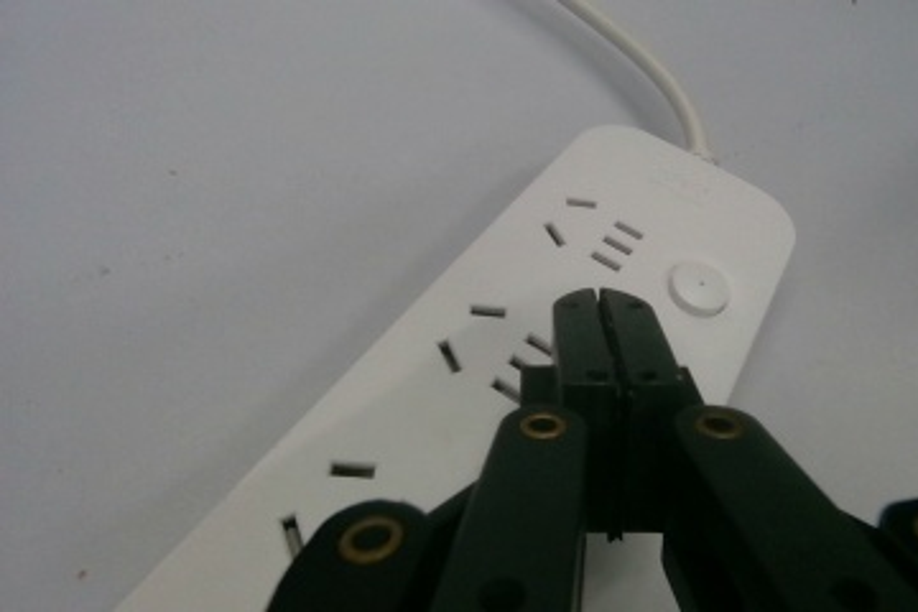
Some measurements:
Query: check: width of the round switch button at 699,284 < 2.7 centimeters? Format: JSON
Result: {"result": true}
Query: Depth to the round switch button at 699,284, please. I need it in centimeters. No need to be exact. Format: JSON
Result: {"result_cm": 13}
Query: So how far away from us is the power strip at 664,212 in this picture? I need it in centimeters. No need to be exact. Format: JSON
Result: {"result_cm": 14}
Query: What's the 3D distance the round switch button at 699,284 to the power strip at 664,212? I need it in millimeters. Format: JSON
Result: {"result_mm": 24}
